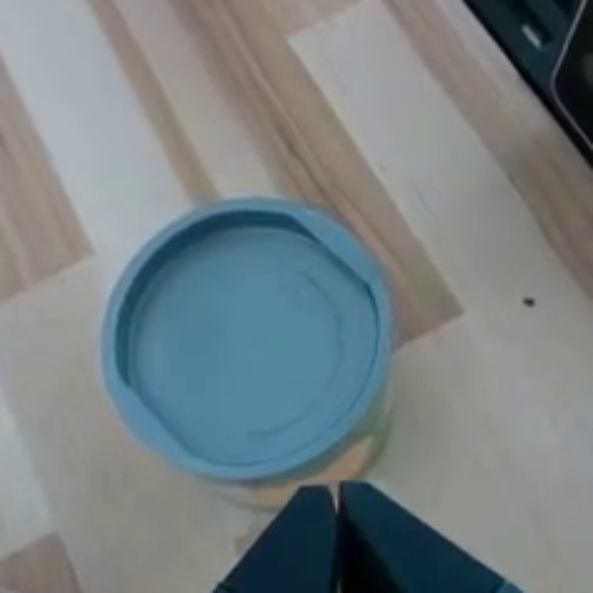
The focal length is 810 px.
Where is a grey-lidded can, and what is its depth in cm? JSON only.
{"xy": [251, 306], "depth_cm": 18.6}
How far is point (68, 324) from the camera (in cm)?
24.8
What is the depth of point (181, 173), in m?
0.26
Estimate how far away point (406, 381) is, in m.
0.23
